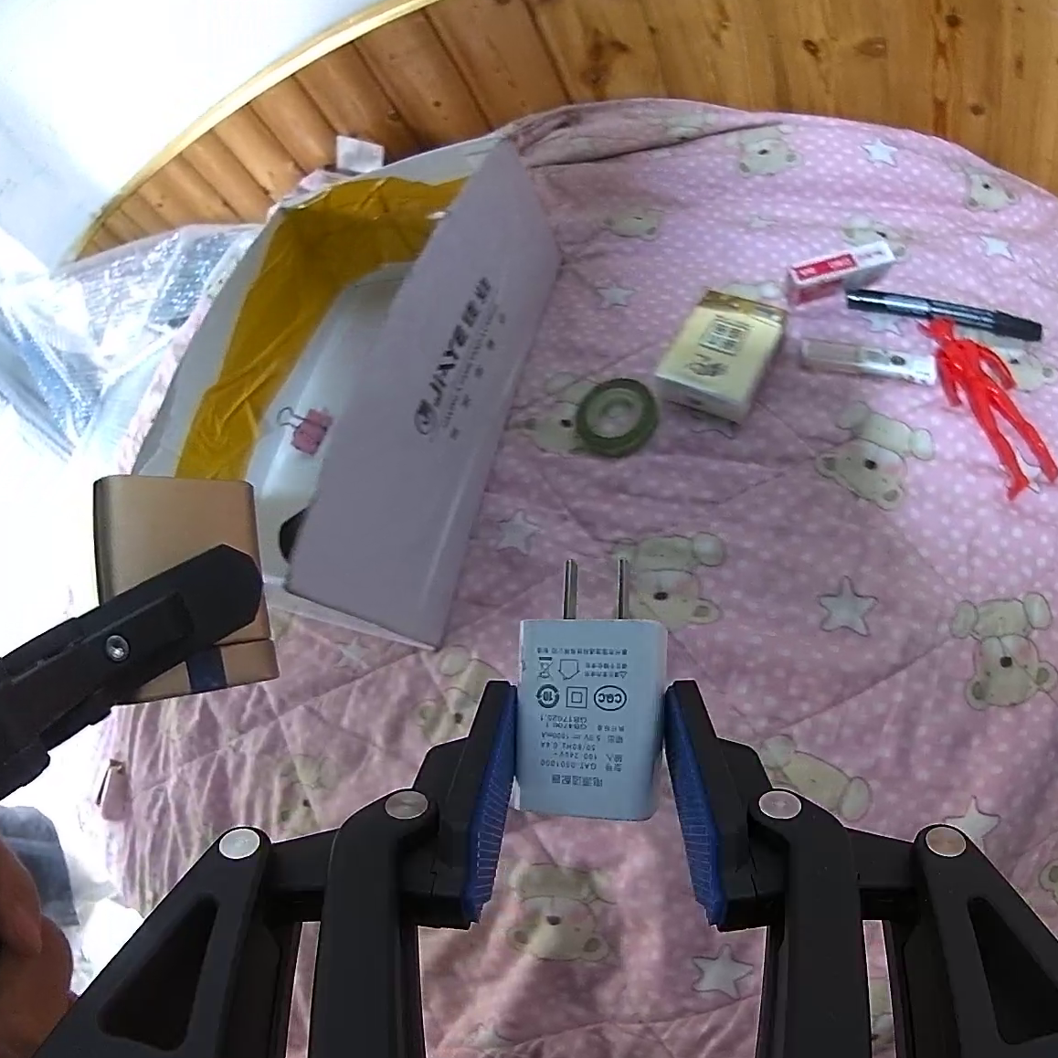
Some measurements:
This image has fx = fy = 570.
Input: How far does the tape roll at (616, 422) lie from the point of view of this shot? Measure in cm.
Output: It's roughly 32.5 cm from the lens.
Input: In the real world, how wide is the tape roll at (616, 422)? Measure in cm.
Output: 5.1 cm, roughly.
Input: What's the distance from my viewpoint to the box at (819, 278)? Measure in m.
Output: Approximately 0.280 m.
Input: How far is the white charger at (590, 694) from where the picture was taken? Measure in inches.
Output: Looks like 4.4 in.
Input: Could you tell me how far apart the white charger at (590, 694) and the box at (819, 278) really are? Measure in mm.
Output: It's about 285 mm.
